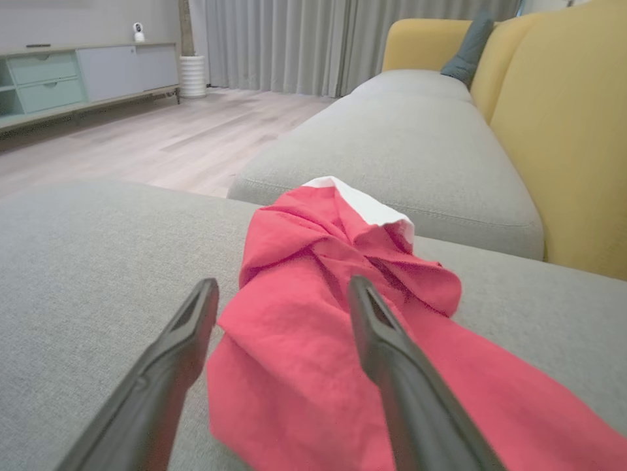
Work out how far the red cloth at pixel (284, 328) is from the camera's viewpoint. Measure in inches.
6.3in
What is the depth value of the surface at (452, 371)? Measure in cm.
18.3cm
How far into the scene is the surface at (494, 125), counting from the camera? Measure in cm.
122.4cm
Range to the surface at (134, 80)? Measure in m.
2.391m
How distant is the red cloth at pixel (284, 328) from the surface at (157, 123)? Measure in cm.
255.0cm
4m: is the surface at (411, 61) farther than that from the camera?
No
